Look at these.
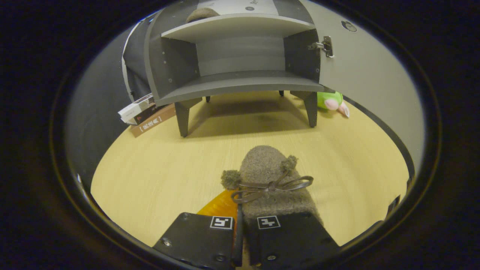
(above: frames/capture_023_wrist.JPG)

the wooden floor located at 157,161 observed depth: 9.1 inches
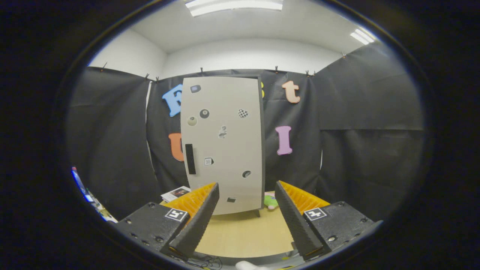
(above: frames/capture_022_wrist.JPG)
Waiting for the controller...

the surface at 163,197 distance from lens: 26.3 inches
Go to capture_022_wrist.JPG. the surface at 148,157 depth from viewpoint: 37.8 inches
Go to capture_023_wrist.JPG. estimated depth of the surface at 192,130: 13.3 inches
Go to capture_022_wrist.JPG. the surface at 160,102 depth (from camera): 41.9 inches
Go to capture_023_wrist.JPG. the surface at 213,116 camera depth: 15.6 inches
